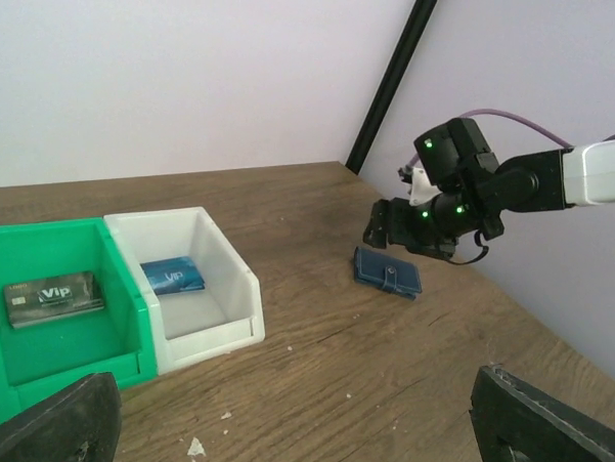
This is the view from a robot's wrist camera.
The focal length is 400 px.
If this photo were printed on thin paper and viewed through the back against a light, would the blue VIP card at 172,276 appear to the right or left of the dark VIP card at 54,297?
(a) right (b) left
(b)
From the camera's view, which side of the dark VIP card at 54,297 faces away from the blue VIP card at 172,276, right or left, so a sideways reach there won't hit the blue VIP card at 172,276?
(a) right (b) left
(b)
